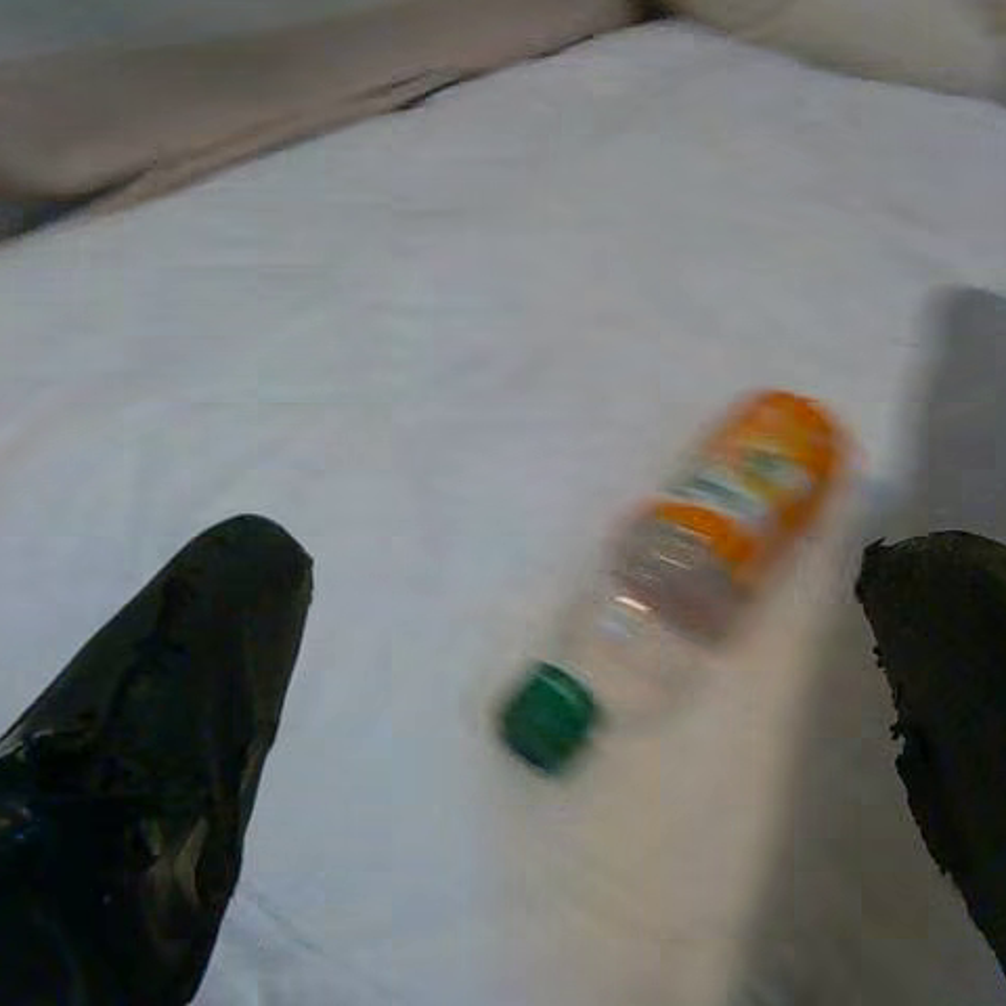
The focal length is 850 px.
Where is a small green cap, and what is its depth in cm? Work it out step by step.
Pixel: (552, 713)
Edges: (521, 755), (578, 682)
Apparent span = sqrt((578 - 521)^2 + (755 - 682)^2) = 93 px
Physical span: about 3.0 cm
Distance from the camera = focal length * physical span / apparent span = 850 * 3.0 / 93 = 27.4 cm
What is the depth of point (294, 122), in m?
0.611
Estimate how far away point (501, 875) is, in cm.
25.7
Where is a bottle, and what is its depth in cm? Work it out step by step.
Pixel: (696, 550)
Edges: (615, 540), (733, 628)
Apparent span = sqrt((733 - 615)^2 + (628 - 540)^2) = 147 px
Physical span: about 5.5 cm
Distance from the camera = focal length * physical span / apparent span = 850 * 5.5 / 147 = 31.8 cm
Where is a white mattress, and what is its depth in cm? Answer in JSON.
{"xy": [426, 336], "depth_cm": 43.2}
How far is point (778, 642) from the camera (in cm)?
31.1
